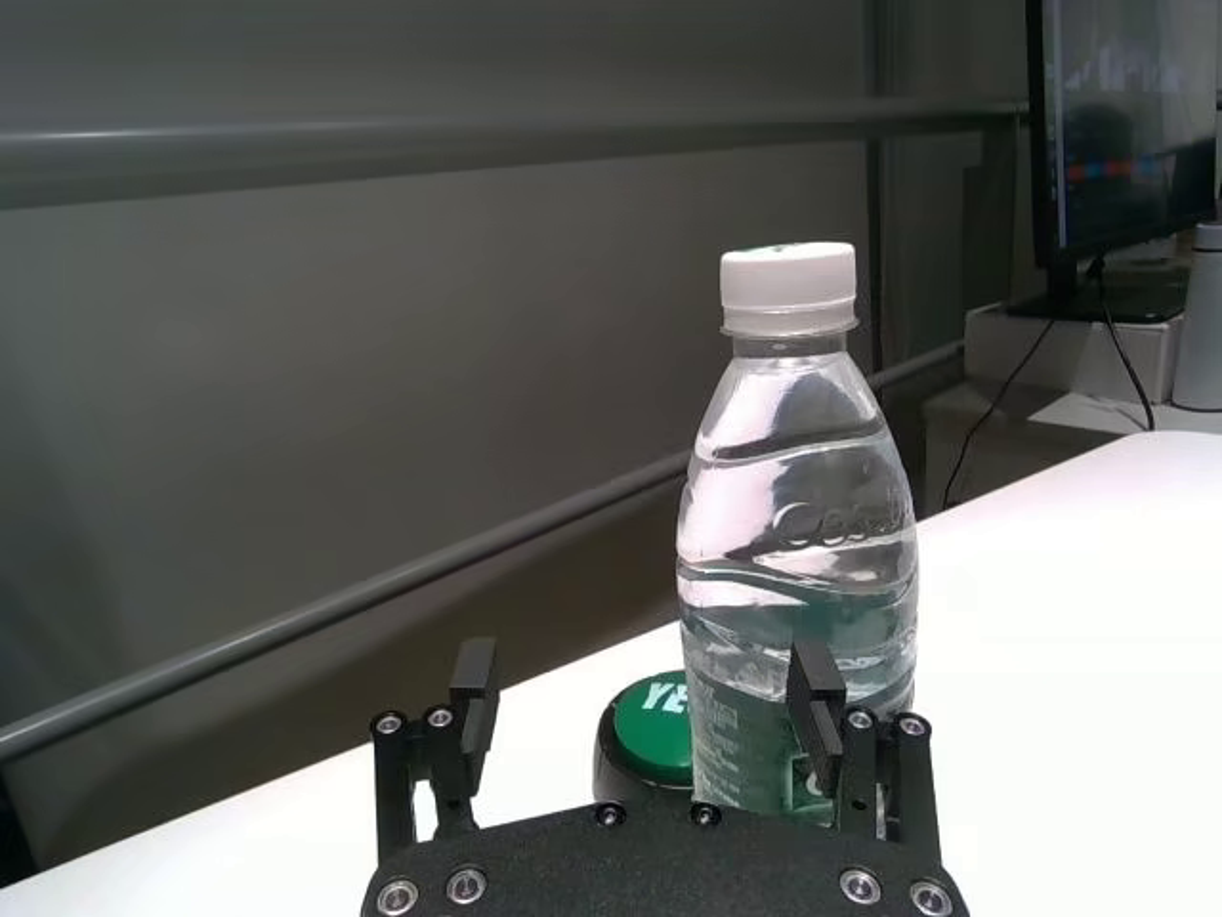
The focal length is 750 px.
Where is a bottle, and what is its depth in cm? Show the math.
Location: (800, 553)
Endpoints: (676, 534), (915, 534)
Size in pixels = 915 - 676 = 239 px
Real size ≈ 5.9 cm
Distance from the camera = focal length · real size / size in pixels = 750 · 5.9 / 239 = 18.5 cm
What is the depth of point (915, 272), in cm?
134.7
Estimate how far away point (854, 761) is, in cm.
13.3
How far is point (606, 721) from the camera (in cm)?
31.7
